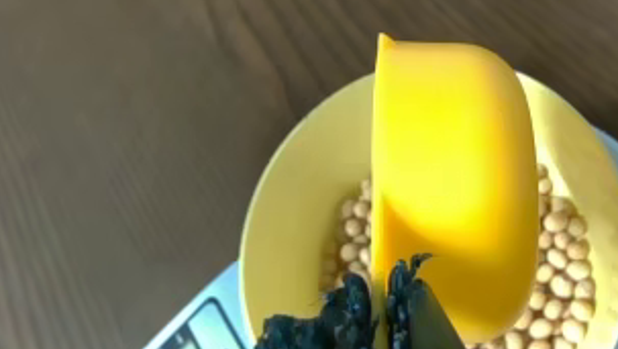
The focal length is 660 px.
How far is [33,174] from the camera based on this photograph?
396 millimetres

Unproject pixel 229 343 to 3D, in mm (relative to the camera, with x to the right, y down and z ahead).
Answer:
(-31, 68, 280)

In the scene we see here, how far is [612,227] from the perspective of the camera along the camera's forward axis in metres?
0.174

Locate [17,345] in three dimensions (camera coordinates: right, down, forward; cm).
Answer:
(-14.6, 8.5, 35.6)

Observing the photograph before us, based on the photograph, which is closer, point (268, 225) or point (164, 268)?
point (268, 225)

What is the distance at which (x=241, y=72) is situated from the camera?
35.8 cm

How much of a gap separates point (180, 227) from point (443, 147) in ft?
0.770

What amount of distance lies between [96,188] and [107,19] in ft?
0.383

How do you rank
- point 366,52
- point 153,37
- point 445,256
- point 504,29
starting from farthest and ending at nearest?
1. point 153,37
2. point 366,52
3. point 504,29
4. point 445,256

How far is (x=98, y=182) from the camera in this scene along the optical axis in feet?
1.223

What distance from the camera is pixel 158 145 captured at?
0.364 m

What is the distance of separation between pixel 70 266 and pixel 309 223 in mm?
174

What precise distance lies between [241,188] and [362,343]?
0.252m

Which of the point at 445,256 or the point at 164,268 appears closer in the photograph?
the point at 445,256

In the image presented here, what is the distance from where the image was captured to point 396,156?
124mm

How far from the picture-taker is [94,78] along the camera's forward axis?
15.94 inches

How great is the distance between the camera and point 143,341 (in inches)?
12.76

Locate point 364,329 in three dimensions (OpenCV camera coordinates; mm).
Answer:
(7, 20, 87)

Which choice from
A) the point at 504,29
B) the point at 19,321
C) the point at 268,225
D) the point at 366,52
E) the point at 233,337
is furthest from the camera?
the point at 19,321

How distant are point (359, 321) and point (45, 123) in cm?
36.1

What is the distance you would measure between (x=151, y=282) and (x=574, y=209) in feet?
0.677

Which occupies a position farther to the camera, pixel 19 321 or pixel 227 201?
pixel 19 321

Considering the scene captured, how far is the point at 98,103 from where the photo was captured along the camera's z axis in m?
0.395
